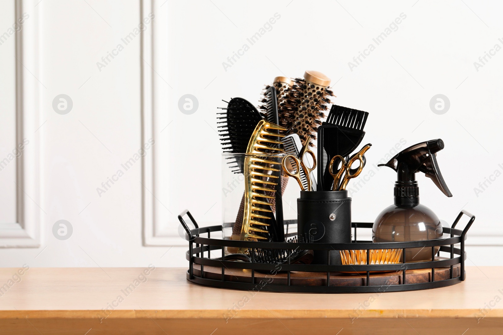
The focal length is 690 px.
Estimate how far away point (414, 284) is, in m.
0.885
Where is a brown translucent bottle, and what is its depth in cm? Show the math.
Location: (408, 203)
Edges: (405, 260), (421, 143)
Apparent span = √((421 − 405)² + (260 − 143)²) = 118 px
True span ≈ 16.4 cm
Distance = focal length × true span / apparent span = 690 × 16.4 / 118 = 95.9 cm
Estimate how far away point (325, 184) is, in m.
0.930
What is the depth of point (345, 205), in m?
0.919
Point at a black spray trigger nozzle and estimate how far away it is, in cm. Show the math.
Location: (416, 164)
Edges: (395, 190), (444, 143)
Apparent span = √((444 − 395)² + (190 − 143)²) = 68 px
True span ≈ 9.4 cm
Distance = focal length × true span / apparent span = 690 × 9.4 / 68 = 95.4 cm
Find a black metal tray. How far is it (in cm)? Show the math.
Location: (327, 268)
Edges: (188, 260), (464, 262)
Apparent span = √((464 − 188)² + (262 − 260)²) = 276 px
True span ≈ 35.4 cm
Distance = focal length × true span / apparent span = 690 × 35.4 / 276 = 88.5 cm
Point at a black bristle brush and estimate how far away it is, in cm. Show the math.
Location: (238, 141)
Edges: (235, 98), (239, 233)
Apparent span = √((239 − 235)² + (233 − 98)²) = 135 px
True span ≈ 19.0 cm
Distance = focal length × true span / apparent span = 690 × 19.0 / 135 = 97.1 cm
